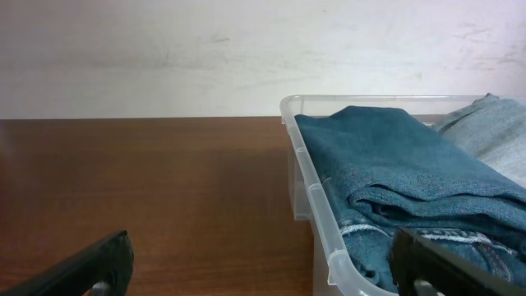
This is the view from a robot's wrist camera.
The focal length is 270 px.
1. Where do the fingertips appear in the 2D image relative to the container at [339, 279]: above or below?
The fingertips appear above the container at [339, 279] in the 2D image.
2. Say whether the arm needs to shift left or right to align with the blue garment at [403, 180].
Right for the blue garment at [403, 180].
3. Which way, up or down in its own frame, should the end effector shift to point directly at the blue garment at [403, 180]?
Shift down.
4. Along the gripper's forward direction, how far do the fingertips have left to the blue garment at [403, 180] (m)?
About 0.085m along the axis.
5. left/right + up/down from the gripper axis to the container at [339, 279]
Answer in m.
Go 0.038m to the right and 0.043m down.
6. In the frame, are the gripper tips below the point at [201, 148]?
Yes.
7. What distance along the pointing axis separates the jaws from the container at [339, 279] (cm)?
The container at [339, 279]: 1.8cm.
